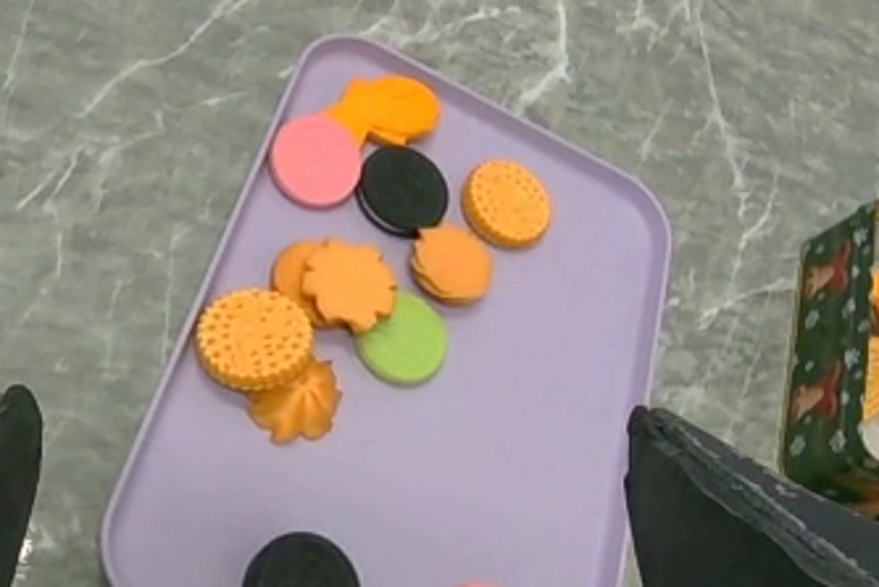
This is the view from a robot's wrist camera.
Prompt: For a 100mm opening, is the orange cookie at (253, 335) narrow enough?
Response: Yes

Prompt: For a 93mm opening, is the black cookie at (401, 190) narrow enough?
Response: Yes

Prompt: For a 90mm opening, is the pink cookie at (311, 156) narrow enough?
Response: Yes

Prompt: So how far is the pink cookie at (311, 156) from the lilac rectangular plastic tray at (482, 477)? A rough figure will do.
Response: 168mm or so.

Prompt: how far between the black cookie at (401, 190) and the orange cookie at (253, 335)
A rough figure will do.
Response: roughly 114mm

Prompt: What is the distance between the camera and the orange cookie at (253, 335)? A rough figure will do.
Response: The camera is 426mm from the orange cookie at (253, 335).

